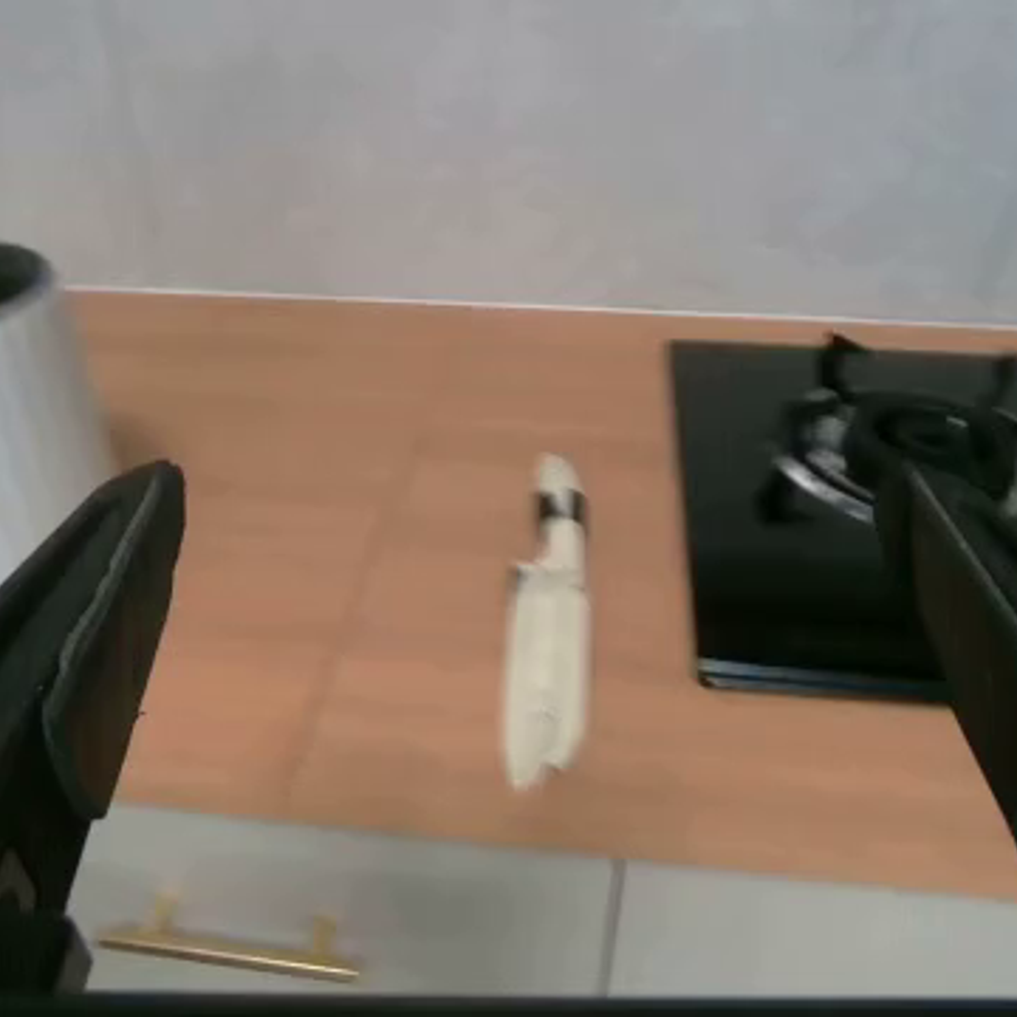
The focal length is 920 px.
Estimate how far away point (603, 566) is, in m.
0.52
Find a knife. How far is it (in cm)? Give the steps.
Position in the image: (549, 653)
Opposite edges: (506, 621), (588, 625)
Span in pixels = sqrt((588 - 506)^2 + (625 - 621)^2) = 82 px
Actual span ≈ 4.3 cm
Depth = focal length * actual span / span in pixels = 920 * 4.3 / 82 = 48.2 cm
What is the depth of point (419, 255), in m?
0.89
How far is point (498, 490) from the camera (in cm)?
58.8
